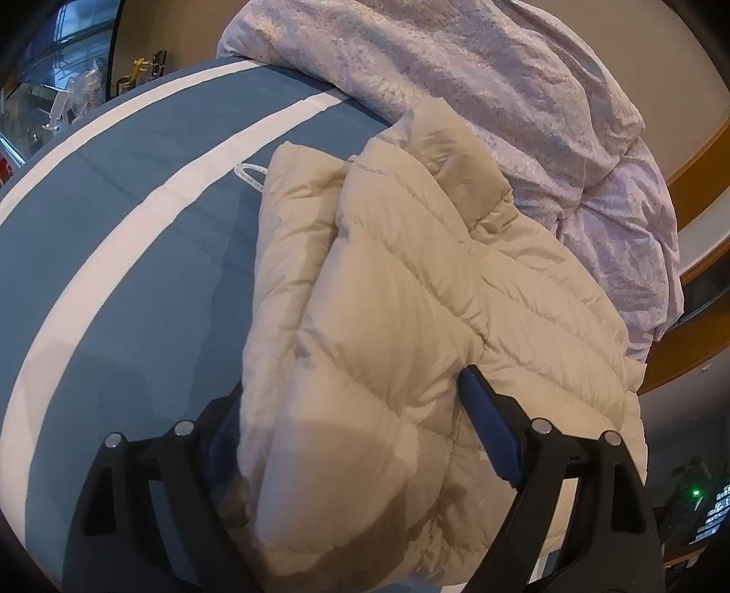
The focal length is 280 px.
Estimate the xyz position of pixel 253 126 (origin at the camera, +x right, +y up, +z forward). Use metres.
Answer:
(-0.093, 0.147, 0.194)

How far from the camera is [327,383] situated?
7.6 centimetres

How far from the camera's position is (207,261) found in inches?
5.07

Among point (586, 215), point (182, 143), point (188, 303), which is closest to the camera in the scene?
point (188, 303)

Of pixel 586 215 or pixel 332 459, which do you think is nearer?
pixel 332 459

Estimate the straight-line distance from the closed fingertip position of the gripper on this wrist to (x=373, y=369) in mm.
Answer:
46

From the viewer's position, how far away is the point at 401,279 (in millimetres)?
105

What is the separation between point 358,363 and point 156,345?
0.300ft

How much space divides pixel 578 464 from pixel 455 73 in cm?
39.9

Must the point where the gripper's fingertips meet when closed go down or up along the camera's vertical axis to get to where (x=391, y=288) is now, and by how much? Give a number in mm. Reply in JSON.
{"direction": "up", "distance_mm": 38}

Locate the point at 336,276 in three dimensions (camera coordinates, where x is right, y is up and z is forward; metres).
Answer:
(-0.009, 0.007, 0.088)

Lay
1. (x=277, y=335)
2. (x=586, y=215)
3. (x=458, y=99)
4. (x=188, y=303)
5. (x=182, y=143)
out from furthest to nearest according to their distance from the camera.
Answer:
(x=586, y=215) > (x=458, y=99) > (x=182, y=143) > (x=188, y=303) > (x=277, y=335)

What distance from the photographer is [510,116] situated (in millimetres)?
283

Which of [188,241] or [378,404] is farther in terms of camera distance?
[188,241]

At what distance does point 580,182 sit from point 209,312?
525 millimetres

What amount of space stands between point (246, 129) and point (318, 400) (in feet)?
0.72

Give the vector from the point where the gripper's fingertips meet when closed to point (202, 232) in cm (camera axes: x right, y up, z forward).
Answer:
(-8.8, 7.1, 0.3)

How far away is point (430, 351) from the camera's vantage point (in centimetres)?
10.8

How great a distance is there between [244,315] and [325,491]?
0.296 feet

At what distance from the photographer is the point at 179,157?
0.14 metres

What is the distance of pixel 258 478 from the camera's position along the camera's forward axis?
0.230 ft

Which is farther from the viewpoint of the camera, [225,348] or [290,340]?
[225,348]

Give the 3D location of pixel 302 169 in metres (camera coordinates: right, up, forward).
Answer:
(-0.029, 0.062, 0.123)

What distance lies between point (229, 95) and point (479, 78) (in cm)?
30.3

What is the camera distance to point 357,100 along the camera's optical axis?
0.31m

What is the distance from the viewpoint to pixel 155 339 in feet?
0.33

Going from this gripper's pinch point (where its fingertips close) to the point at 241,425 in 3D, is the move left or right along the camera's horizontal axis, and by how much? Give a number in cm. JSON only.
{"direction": "left", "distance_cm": 3.9}
